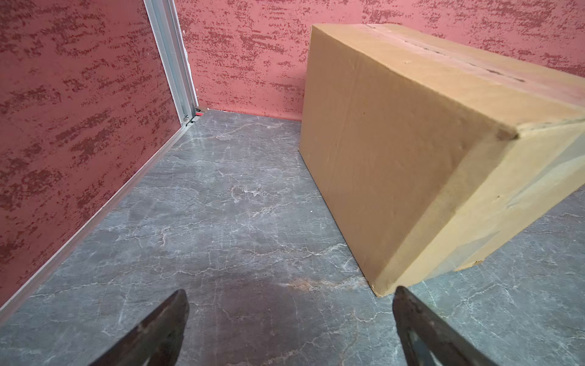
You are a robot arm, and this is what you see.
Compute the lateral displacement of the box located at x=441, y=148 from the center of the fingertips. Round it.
Around 8 centimeters to the right.
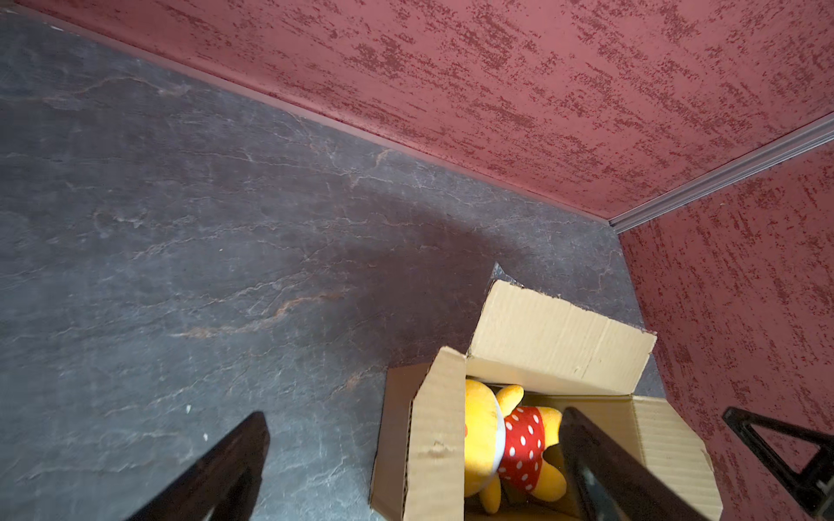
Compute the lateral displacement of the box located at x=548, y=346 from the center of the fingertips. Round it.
Around 13 centimeters to the right.
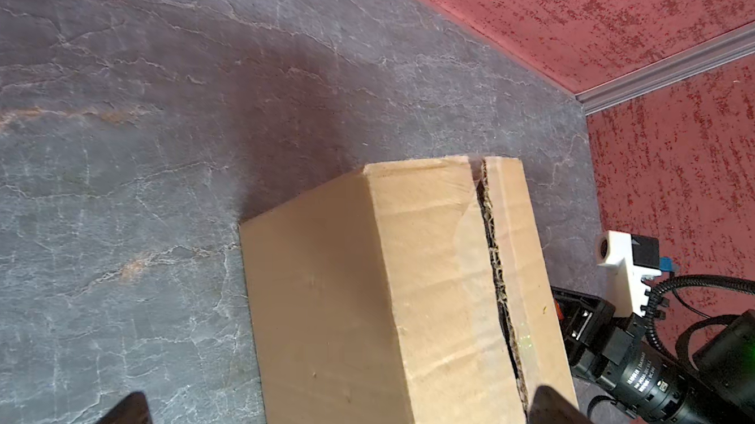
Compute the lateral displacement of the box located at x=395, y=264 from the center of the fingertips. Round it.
Around 3 centimeters to the right.
